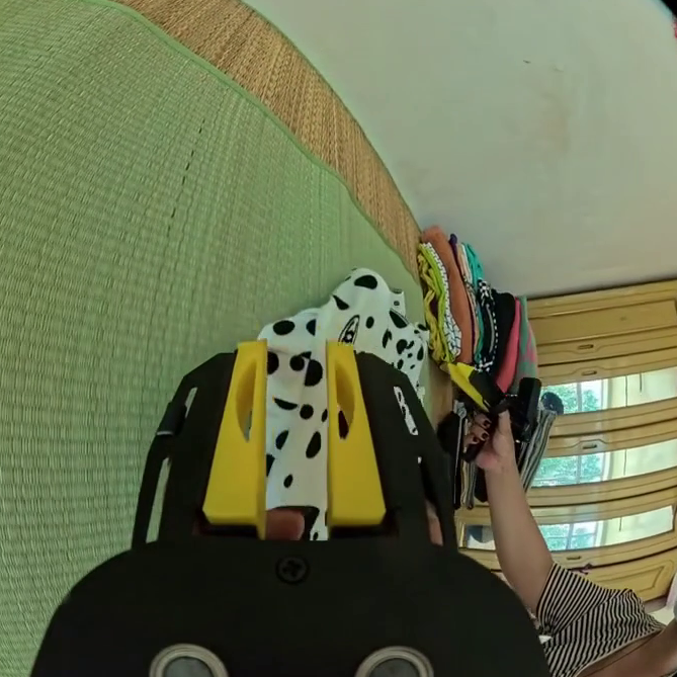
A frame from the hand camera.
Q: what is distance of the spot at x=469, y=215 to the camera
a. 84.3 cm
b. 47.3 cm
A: a
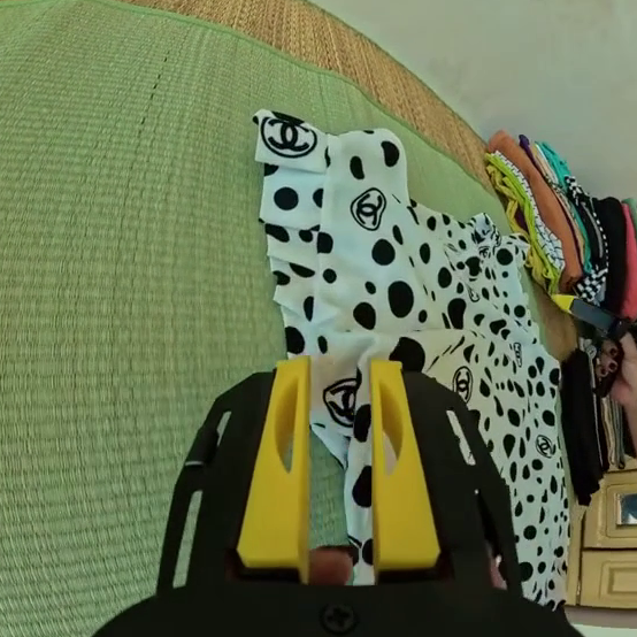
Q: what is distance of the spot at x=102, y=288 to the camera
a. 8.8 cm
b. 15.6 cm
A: b
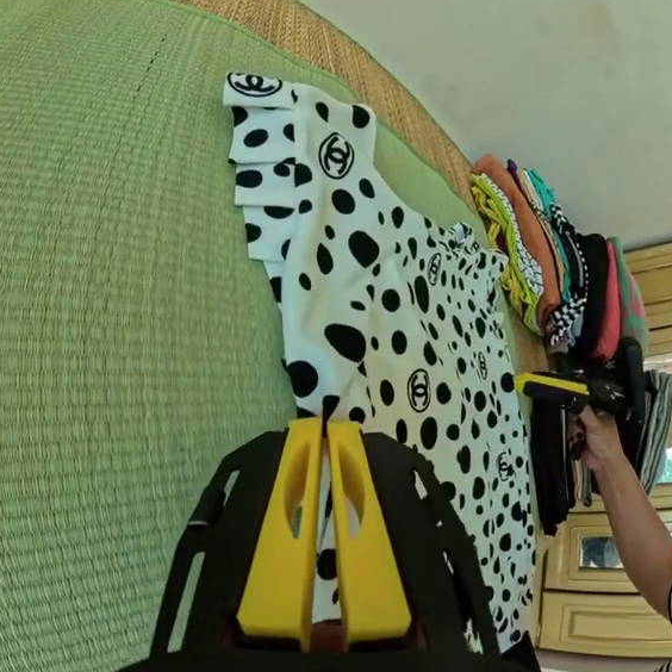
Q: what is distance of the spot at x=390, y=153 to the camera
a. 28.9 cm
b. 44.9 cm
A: b
